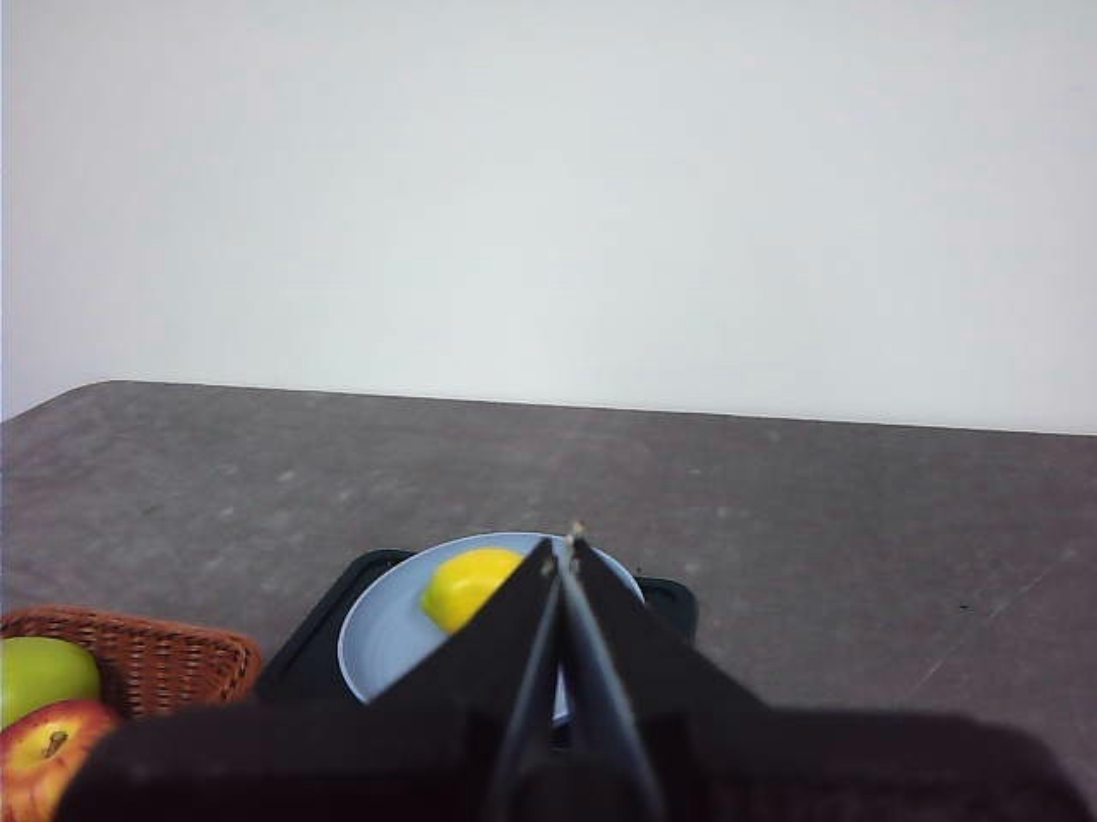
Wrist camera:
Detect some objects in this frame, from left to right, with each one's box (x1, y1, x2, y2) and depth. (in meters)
1. brown wicker basket: [0, 605, 261, 718], 0.467 m
2. green apple: [0, 637, 101, 728], 0.423 m
3. red apple: [0, 699, 120, 822], 0.371 m
4. black tray: [254, 550, 698, 702], 0.509 m
5. light blue plate: [338, 533, 643, 723], 0.516 m
6. yellow lemon: [420, 546, 525, 634], 0.486 m

